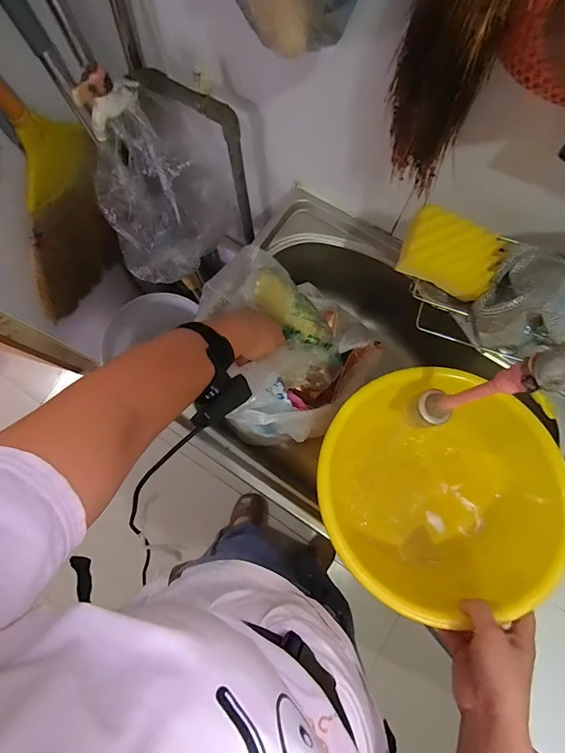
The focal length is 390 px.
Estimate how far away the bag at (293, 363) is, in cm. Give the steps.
Edges: (204, 286), (348, 398)
Physical size ≈ 26.9 cm
Apparent size = √((348 − 204)² + (398 − 286)²) = 182 px
Distance from the camera = focal length × physical size ÷ apparent size = 390 × 26.9 ÷ 182 = 57.6 cm
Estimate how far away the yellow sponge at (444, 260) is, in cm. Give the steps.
Edges: (407, 232), (495, 274)
Physical size ≈ 10.3 cm
Apparent size = √((495 − 407)² + (274 − 232)²) = 98 px
Distance from the camera = focal length × physical size ÷ apparent size = 390 × 10.3 ÷ 98 = 41.0 cm
